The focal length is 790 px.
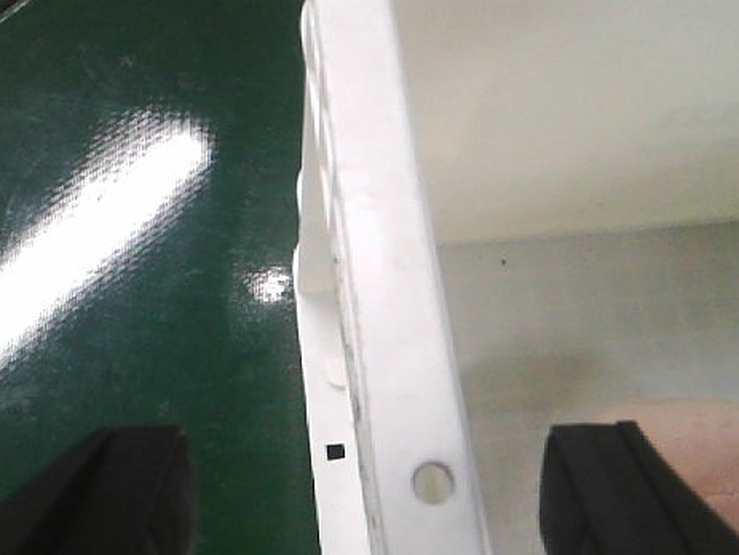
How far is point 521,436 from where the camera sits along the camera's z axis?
0.337 meters

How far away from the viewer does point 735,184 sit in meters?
0.343

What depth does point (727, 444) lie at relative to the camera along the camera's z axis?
283 millimetres

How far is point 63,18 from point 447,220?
0.231 meters

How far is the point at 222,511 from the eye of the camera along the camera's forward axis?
0.322 meters

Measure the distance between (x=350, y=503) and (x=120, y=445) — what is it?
229 mm

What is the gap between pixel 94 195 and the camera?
37.3 cm

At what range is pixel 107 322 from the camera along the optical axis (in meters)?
0.350

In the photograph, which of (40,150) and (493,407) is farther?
(40,150)

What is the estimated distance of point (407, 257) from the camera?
133 millimetres

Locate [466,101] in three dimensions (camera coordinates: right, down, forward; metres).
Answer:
(0.031, -0.056, 0.251)

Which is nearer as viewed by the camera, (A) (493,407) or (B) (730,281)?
(A) (493,407)

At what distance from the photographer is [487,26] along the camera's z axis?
0.217 metres

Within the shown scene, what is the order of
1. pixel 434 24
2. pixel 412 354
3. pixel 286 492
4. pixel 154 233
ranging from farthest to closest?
1. pixel 154 233
2. pixel 286 492
3. pixel 434 24
4. pixel 412 354

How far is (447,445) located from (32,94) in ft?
1.130

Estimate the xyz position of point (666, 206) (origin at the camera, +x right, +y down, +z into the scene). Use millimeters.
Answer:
(134, -32, 358)

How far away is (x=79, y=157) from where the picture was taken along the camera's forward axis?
380mm

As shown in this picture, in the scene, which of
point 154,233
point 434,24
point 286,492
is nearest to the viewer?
point 434,24

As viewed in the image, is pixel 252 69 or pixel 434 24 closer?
pixel 434 24

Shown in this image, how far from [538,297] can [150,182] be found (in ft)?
0.628

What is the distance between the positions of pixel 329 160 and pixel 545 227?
0.771ft

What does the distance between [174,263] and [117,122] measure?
0.083 metres

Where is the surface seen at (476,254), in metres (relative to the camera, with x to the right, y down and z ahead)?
(0.050, -0.011, 0.366)
